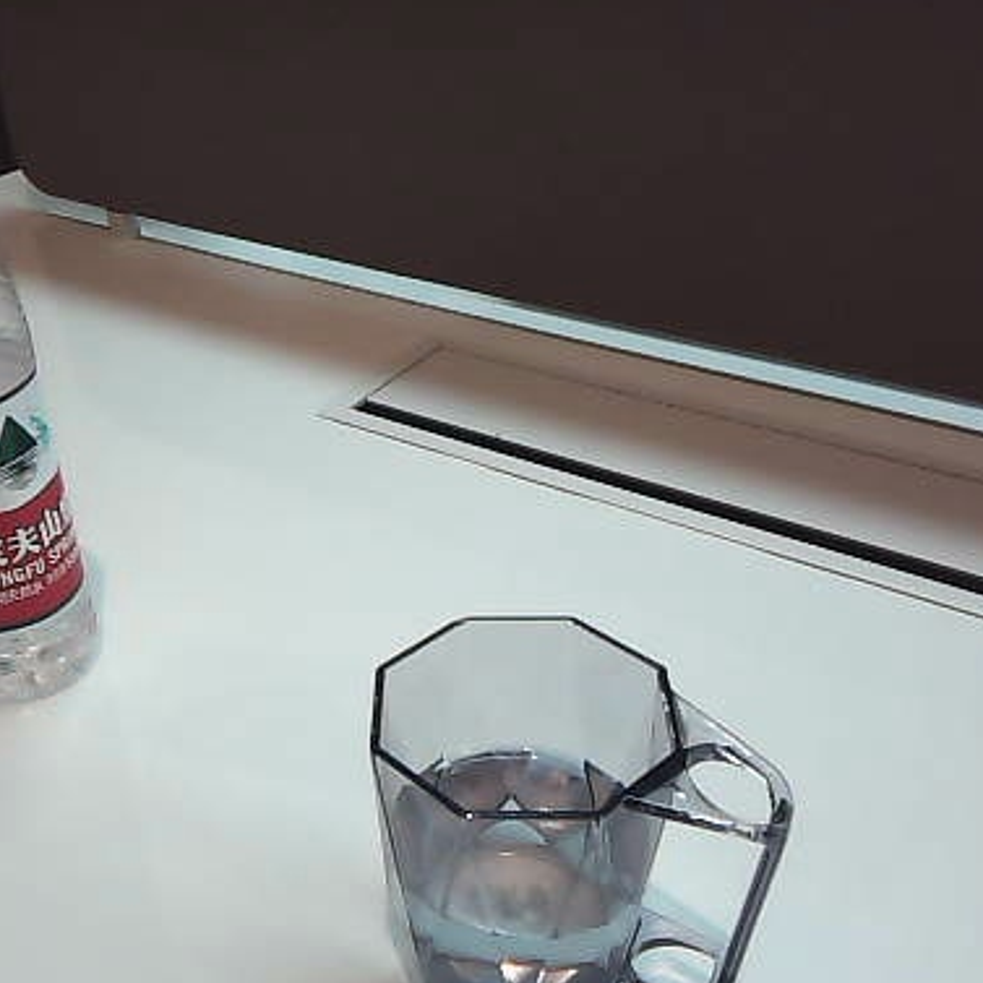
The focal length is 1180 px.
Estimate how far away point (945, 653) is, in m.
0.475
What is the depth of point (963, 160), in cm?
53.5
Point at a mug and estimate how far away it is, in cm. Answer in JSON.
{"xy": [538, 749], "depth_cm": 35.3}
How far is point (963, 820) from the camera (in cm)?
40.5
